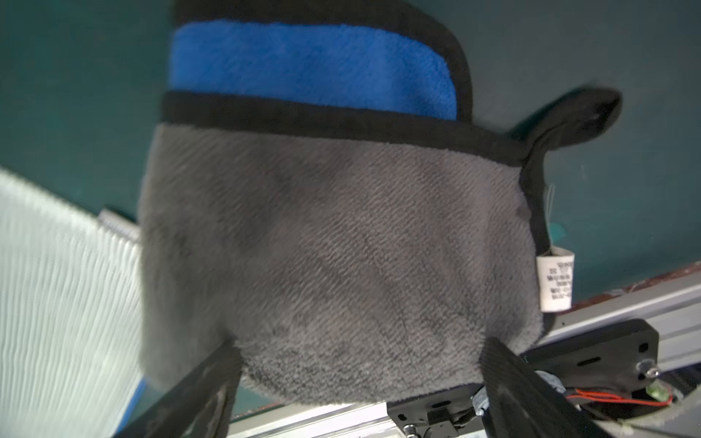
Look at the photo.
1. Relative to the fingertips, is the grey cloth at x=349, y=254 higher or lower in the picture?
higher
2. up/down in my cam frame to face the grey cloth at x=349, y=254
up
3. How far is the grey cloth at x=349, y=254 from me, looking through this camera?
around 3.8 inches
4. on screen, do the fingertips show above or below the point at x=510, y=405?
above
